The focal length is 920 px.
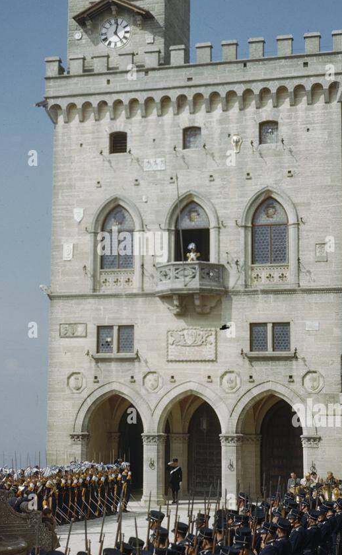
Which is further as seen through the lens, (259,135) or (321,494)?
(259,135)

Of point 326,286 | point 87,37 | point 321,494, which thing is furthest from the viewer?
point 87,37

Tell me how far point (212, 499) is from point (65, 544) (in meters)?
15.3

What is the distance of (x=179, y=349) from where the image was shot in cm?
3442

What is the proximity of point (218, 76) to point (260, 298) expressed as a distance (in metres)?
8.73

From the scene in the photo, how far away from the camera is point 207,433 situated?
3758cm

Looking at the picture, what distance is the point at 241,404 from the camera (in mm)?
33487

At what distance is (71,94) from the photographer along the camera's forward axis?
3691 cm

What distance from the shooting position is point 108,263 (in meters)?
35.9

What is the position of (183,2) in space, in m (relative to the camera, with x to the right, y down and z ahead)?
(0.54, -12.31, 41.31)

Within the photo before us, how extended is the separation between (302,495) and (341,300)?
422 inches

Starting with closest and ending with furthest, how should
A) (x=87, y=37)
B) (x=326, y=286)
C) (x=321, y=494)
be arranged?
(x=321, y=494)
(x=326, y=286)
(x=87, y=37)

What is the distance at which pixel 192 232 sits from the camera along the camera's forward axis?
1405 inches

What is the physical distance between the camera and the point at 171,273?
34123 millimetres

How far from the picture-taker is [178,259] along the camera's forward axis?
35509mm

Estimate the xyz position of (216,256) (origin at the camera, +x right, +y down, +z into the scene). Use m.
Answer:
(1.71, -0.78, 34.63)

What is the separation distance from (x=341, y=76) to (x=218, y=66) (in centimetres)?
469

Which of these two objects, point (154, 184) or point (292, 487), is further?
point (154, 184)

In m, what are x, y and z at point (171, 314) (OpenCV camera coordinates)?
(0.01, 1.40, 34.63)

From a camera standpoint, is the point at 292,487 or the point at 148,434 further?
the point at 148,434

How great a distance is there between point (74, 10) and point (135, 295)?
13.3 meters

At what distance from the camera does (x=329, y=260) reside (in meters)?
33.4

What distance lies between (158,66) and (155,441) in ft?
47.8
